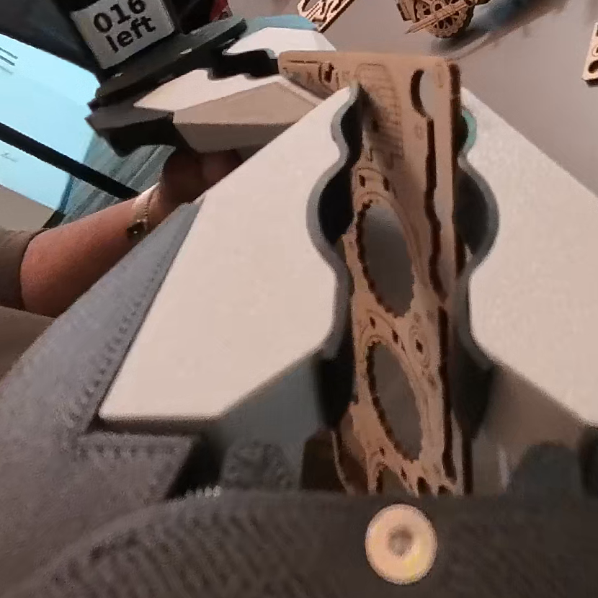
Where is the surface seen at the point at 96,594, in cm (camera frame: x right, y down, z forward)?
(-1.5, 2.2, 5.8)

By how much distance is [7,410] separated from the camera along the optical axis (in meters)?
0.08

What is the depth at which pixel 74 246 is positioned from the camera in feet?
1.39

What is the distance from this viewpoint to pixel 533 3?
25.6 cm

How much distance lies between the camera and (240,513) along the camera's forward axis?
61 millimetres

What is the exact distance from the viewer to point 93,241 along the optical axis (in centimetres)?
41.3

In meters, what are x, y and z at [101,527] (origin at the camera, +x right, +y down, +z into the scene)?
(-0.017, 0.019, 0.066)

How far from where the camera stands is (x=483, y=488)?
19.7 centimetres

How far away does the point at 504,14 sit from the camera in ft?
0.89

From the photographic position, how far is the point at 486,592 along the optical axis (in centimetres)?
5.3

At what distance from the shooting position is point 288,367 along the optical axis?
2.92 inches
